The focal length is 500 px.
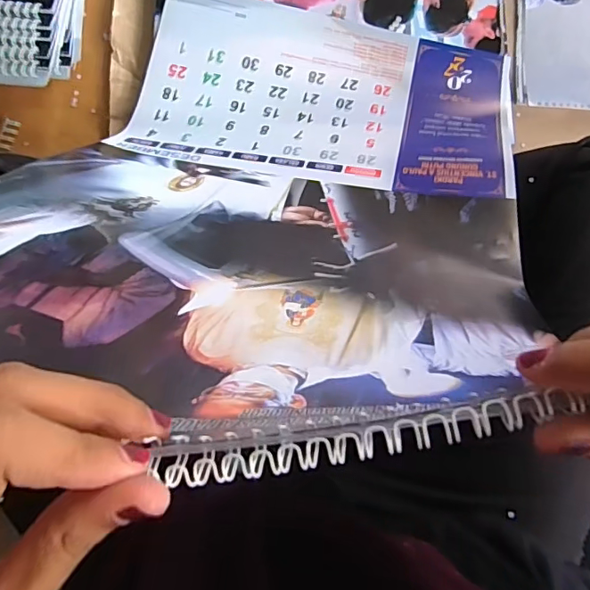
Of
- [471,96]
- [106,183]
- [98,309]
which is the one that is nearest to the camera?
[98,309]

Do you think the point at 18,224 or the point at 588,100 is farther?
the point at 588,100

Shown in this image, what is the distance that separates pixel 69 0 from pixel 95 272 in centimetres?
34.7

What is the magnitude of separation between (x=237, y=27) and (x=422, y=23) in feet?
0.663

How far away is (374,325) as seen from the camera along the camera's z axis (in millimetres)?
284

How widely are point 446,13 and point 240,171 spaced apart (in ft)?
0.978

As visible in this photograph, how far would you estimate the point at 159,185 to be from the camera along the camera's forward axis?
16.34 inches

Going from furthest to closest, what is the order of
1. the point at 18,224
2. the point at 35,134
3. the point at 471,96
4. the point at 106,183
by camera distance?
1. the point at 35,134
2. the point at 471,96
3. the point at 106,183
4. the point at 18,224

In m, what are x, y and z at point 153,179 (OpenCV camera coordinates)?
(-0.115, -0.100, 0.421)

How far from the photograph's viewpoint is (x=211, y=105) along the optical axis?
50.3cm

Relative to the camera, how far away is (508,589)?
1.065ft

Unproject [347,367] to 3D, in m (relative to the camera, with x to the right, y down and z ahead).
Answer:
(0.027, 0.031, 0.246)

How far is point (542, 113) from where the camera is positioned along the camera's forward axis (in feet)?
1.687

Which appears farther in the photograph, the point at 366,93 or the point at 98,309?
the point at 366,93

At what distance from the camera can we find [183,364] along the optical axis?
0.251 metres

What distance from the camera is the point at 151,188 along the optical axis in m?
0.410

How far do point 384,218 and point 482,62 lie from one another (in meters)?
0.252

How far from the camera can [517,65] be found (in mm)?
506

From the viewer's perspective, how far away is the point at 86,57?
518mm

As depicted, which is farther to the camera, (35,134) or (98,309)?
(35,134)

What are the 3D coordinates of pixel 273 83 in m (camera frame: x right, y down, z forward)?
(-0.022, -0.227, 0.504)

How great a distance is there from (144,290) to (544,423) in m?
0.233

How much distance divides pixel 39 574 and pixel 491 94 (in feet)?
1.669
